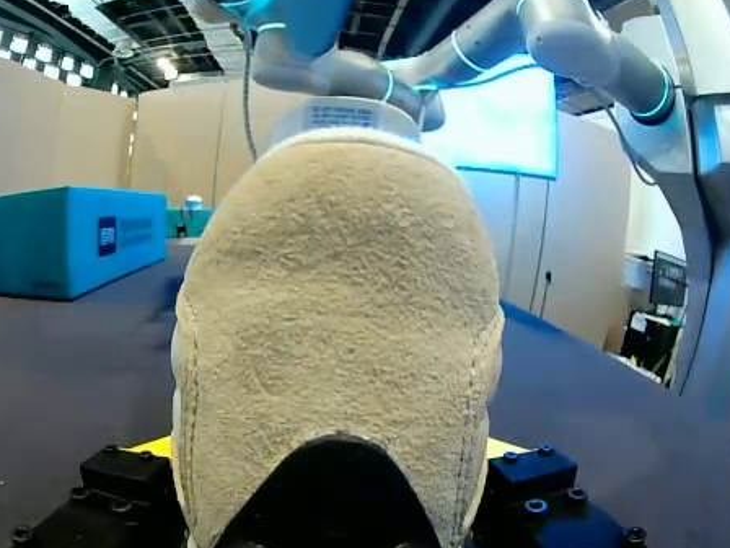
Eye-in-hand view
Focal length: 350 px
the spot at pixel (295, 206) distance from lens - 7 centimeters
camera depth of the spot at pixel (606, 366) - 29 centimeters
more distant: the spot at pixel (492, 188) or the spot at pixel (294, 149) - the spot at pixel (492, 188)
lens-to-spot at pixel (123, 278) distance - 45 centimeters
range to the spot at pixel (313, 359) - 7 centimeters
measured distance the spot at pixel (492, 188) to the spot at pixel (606, 366) - 203 centimeters
camera-to-spot at pixel (527, 159) distance - 145 centimeters
